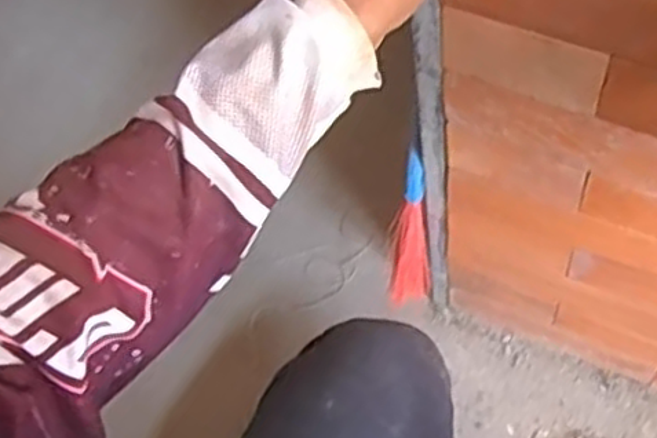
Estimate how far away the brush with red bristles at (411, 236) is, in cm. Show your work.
Edges: (414, 146), (402, 306)
True span ~ 14.3 cm
Span in pixels = sqrt((414 - 402)**2 + (306 - 146)**2) = 160 px
Focal length ~ 860 px
Depth = focal length * true span / span in pixels = 860 * 14.3 / 160 = 76.9 cm
